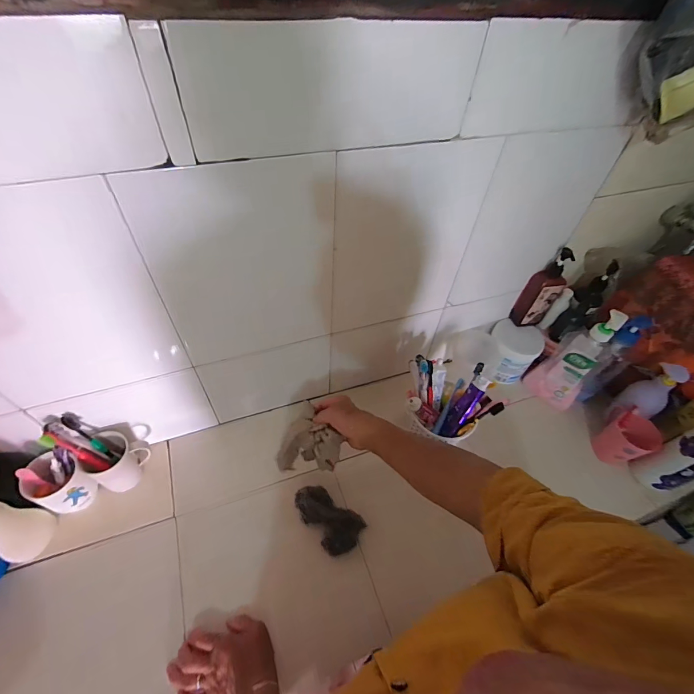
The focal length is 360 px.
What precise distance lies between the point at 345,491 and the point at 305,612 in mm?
198

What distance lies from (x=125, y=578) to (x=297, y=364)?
45.8 centimetres

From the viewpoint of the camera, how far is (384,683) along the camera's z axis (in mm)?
310

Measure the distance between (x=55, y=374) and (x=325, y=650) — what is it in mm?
592

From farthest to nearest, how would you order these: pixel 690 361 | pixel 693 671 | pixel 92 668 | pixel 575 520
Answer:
pixel 690 361 > pixel 92 668 > pixel 575 520 > pixel 693 671

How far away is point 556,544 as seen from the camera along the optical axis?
0.30m

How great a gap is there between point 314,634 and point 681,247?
101.5 centimetres

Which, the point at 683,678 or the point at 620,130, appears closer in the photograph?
the point at 683,678

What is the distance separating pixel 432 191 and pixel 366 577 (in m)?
0.66

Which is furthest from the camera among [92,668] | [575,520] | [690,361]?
[690,361]

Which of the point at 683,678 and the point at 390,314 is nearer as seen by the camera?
the point at 683,678

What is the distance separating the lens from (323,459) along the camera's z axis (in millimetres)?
597

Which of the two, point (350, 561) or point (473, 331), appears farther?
point (473, 331)

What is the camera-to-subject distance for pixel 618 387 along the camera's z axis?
2.609 feet

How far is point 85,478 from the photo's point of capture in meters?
0.62

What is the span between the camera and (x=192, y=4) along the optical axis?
11.78 inches

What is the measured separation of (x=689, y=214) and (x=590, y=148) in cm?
33.3

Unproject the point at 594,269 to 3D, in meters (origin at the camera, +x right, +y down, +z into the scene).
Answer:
(0.538, -0.168, 0.781)

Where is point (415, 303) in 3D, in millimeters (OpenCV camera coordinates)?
(141, -89, 735)

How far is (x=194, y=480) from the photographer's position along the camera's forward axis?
83.2cm

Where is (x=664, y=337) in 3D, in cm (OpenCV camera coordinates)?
(63.8, -1.9, 72.3)

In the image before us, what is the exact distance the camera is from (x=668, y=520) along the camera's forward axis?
0.92 metres

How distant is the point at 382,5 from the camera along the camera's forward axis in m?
0.34
